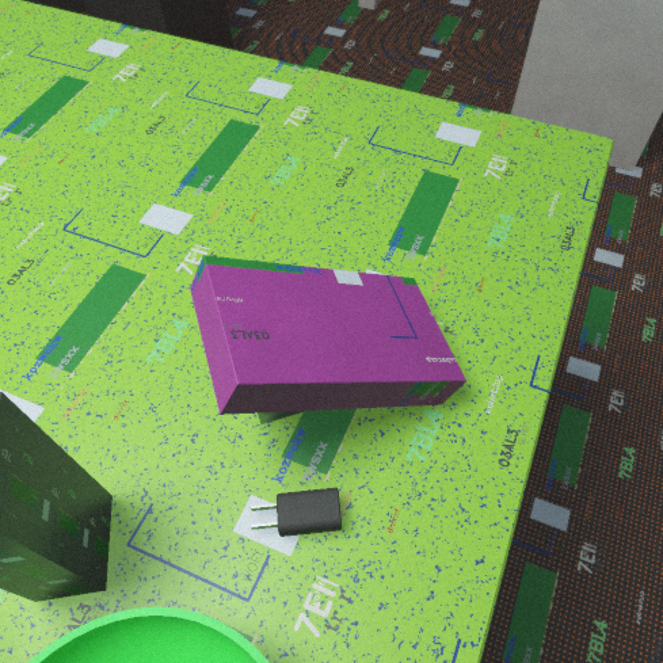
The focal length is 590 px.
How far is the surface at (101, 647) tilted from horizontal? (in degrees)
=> 64°.
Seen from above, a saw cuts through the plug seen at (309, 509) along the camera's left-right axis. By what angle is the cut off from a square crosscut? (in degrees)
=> 88°.
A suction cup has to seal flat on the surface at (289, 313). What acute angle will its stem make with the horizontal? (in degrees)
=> 61°.
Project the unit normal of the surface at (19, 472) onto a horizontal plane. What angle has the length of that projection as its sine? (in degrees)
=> 90°.
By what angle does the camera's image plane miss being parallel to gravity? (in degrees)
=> 56°.
